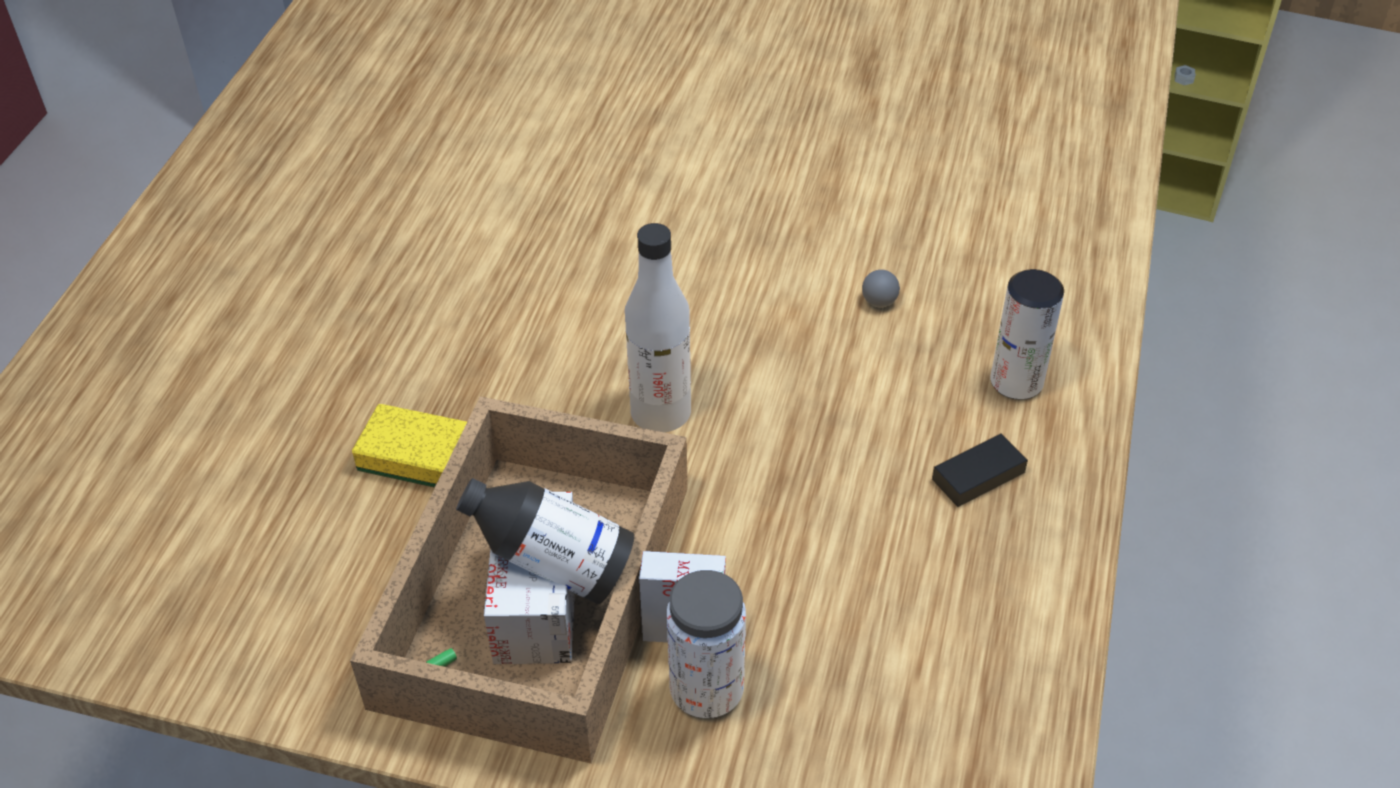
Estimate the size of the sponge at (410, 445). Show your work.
Real size ~ 9.1 cm
Endpoints: (360, 435), (450, 454)
Apparent size = sqrt((450 - 360)**2 + (454 - 435)**2) = 92 px
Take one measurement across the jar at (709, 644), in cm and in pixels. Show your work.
Real size ~ 6.0 cm
Endpoints: (668, 644), (744, 644)
Apparent size = 744 - 668 = 76 px
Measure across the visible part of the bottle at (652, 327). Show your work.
Real size ~ 5.8 cm
Endpoints: (626, 328), (689, 327)
Apparent size = sqrt((689 - 626)**2 + (328 - 327)**2) = 63 px
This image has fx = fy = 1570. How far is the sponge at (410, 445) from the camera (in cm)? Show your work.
Distance from the camera = focal length * real size / apparent size = 1570 * 9.1 / 92 = 155.3 cm
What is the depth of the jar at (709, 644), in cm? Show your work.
Distance from the camera = focal length * real size / apparent size = 1570 * 6.0 / 76 = 123.9 cm
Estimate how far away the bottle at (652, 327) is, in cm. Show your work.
Distance from the camera = focal length * real size / apparent size = 1570 * 5.8 / 63 = 144.5 cm
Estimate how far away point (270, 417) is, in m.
1.548
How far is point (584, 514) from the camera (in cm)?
131.3
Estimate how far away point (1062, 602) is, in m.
1.391
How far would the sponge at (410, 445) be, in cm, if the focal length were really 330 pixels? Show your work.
Distance from the camera = focal length * real size / apparent size = 330 * 9.1 / 92 = 32.6 cm
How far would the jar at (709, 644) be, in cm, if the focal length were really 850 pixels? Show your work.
Distance from the camera = focal length * real size / apparent size = 850 * 6.0 / 76 = 67.1 cm
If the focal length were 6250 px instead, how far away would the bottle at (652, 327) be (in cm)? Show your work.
Distance from the camera = focal length * real size / apparent size = 6250 * 5.8 / 63 = 575.4 cm
